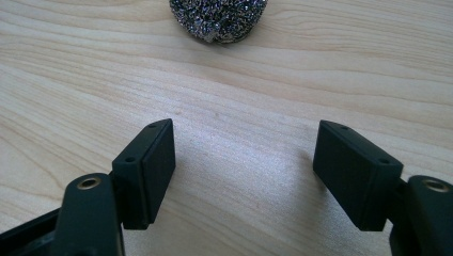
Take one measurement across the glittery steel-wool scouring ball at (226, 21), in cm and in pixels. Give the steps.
Physical size ≈ 4.5 cm
Endpoints: (178, 21), (256, 21)
Size in pixels = 256 - 178 = 78 px
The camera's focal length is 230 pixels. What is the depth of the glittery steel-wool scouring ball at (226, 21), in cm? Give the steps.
Distance = focal length × physical size / size in pixels = 230 × 4.5 / 78 = 13.3 cm
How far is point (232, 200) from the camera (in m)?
0.099
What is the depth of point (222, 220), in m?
0.095
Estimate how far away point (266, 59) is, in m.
0.137
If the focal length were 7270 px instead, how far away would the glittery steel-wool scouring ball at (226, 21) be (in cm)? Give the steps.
Distance = focal length × physical size / size in pixels = 7270 × 4.5 / 78 = 419.4 cm
